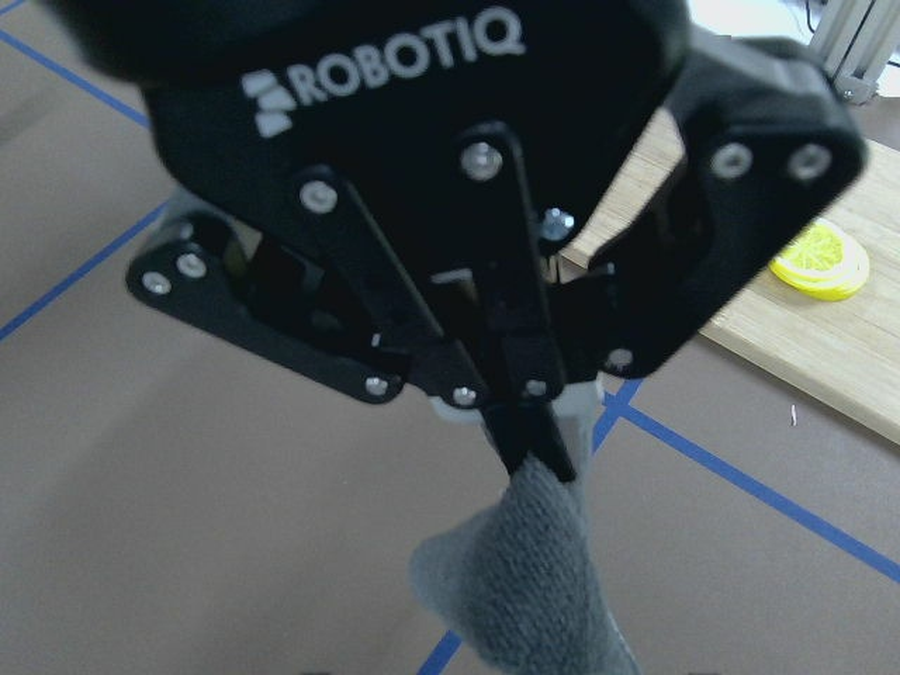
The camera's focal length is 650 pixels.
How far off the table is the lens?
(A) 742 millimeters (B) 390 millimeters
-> (B) 390 millimeters
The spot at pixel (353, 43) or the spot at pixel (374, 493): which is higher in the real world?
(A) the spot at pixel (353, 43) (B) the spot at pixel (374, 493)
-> (A) the spot at pixel (353, 43)
